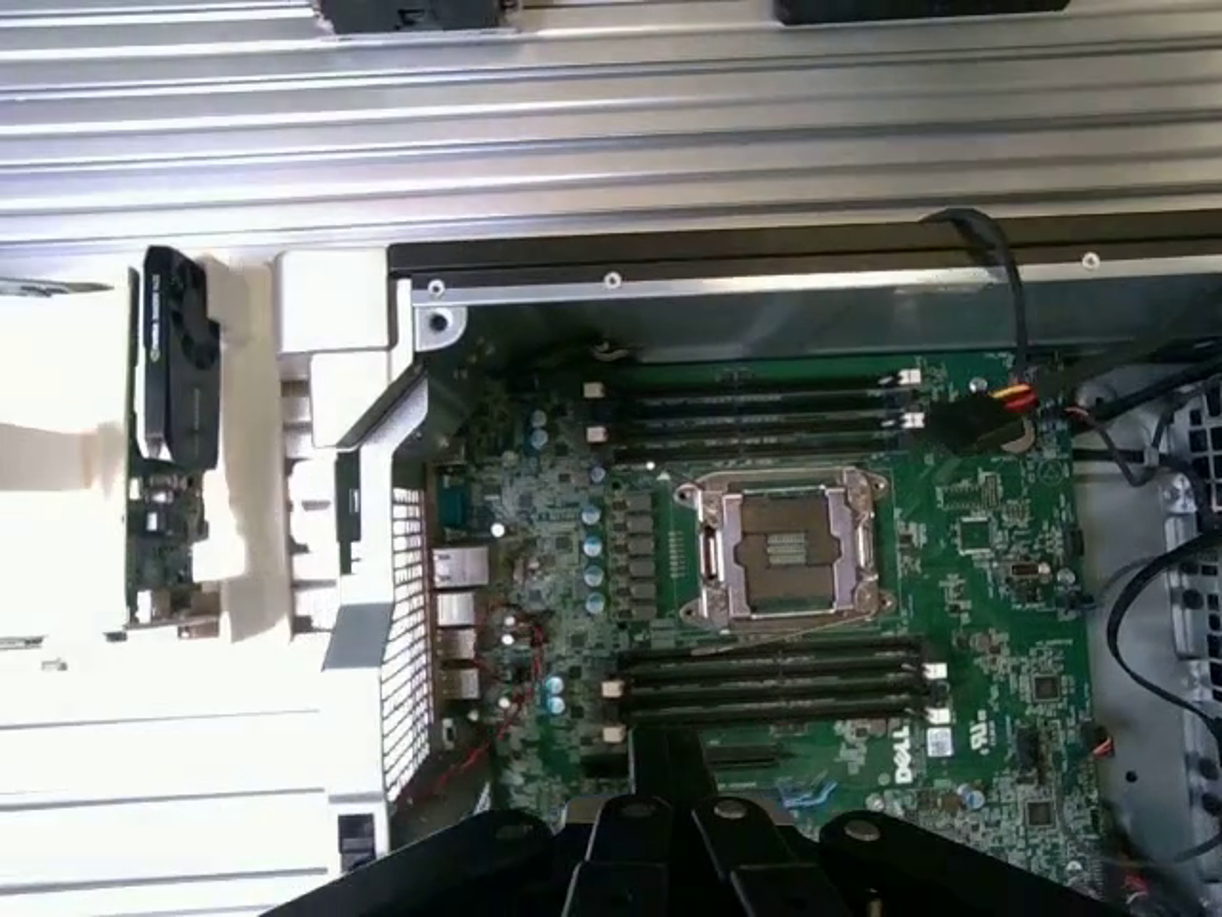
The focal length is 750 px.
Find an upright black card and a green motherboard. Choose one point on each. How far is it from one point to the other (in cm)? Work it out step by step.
Upright black card: pixel (172, 344), depth ≈ 30.9 cm
Green motherboard: pixel (995, 553), depth ≈ 36.2 cm
Offset across the image ≈ 38.0 cm
Depth offset = 36.2 - 30.9 = 5.3 cm
Straight-line distance = √(offset across the image² + depth offset²) = √(38.0² + 5.3²) = 38.4 cm
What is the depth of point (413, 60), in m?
0.395
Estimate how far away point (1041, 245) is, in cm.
21.8
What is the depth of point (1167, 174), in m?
0.387
